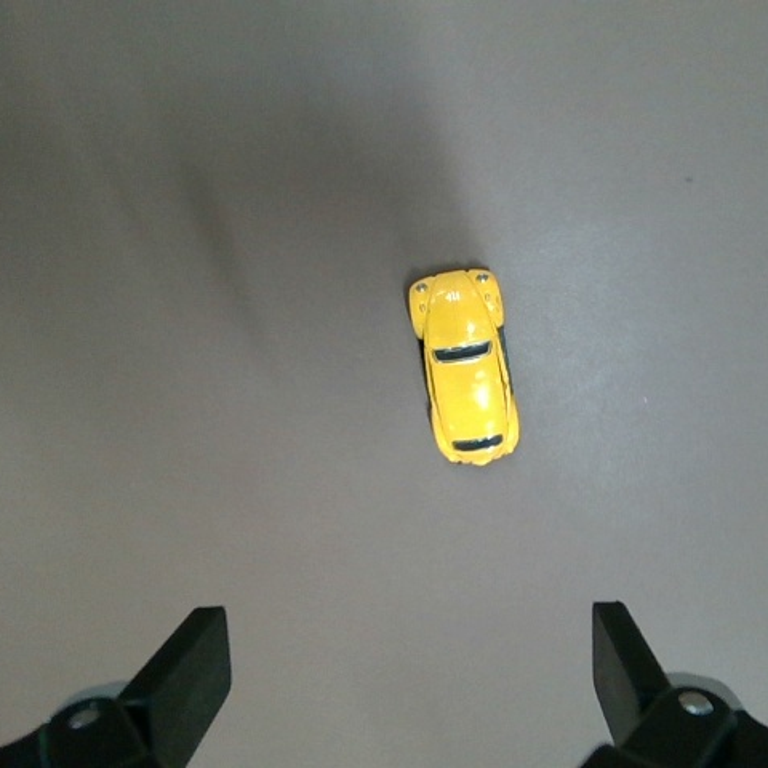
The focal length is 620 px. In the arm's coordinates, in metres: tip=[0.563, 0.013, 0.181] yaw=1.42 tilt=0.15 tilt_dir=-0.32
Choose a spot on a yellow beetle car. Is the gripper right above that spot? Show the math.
Yellow beetle car: at (455, 304)
Where the gripper would land: (436, 422)
Error right in the image ≈ 0.010 m
Error up in the image ≈ 0.060 m
Image right, in the arm's axes = (cos(yaw), sin(yaw)) = (cos(1.42), sin(1.42)) = (0.150, 0.989)
Image up, in the arm's axes = (-sin(yaw), cos(yaw)) = (-0.989, 0.150)
Move = error right · image right + error up · image up = 0.010 · (0.150, 0.989) + 0.060 · (-0.989, 0.150) = (-0.058, 0.019) m
Target = tip + move = (0.563, 0.013) + (-0.058, 0.019) = (0.505, 0.032) m
Length of the move = √((-0.058)² + 0.019²) = 0.061 m
Lined up (within 0.02 m)? 0.061 ≥ 0.02, so no
